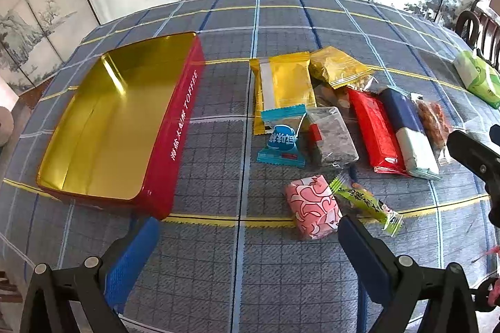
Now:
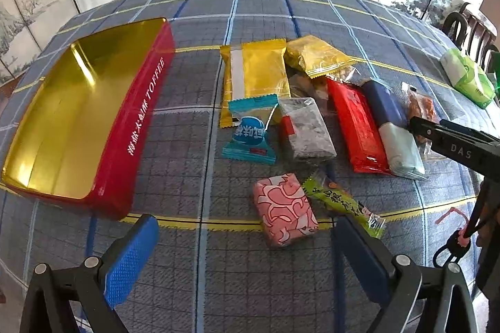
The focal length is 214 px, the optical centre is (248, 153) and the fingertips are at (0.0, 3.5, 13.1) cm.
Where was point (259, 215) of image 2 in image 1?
[292, 212]
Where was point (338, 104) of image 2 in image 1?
[358, 112]
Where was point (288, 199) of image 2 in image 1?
[317, 197]
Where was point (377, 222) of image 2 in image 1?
[395, 218]
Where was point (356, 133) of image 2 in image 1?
[375, 137]
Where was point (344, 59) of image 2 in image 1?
[363, 69]
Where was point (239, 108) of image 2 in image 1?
[271, 117]
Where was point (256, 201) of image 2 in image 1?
[289, 200]
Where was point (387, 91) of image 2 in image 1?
[403, 98]
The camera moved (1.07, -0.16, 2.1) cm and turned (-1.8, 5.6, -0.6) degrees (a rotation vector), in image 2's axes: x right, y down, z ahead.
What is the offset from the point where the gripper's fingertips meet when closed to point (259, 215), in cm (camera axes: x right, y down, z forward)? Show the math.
Same point in image 1: (292, 212)
Lens distortion: too large to triangulate
Depth by eye ≈ 14.4 cm
Right of the camera = (x - centre x) * depth / focal length = (259 - 248) * 14.4 / 214 = 0.7 cm
Down from the camera = (y - centre y) * depth / focal length = (215 - 153) * 14.4 / 214 = 4.2 cm
From the fingertips = (right, down, depth) - fingertips = (0.7, 4.2, 14.4) - (0.0, 3.5, 13.1) = (0.7, 0.7, 1.3) cm
Between the fingers? maybe
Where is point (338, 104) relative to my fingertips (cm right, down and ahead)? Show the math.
Same point in image 1: (358, 112)
Lens distortion: too large to triangulate
Depth by eye ≈ 18.5 cm
Right of the camera ≈ 8.5 cm
Down from the camera ≈ -4.6 cm
From the fingertips = (right, down, depth) - fingertips = (8.5, -4.6, 18.5) - (0.0, 3.5, 13.1) = (8.5, -8.1, 5.4) cm
Between the fingers? no
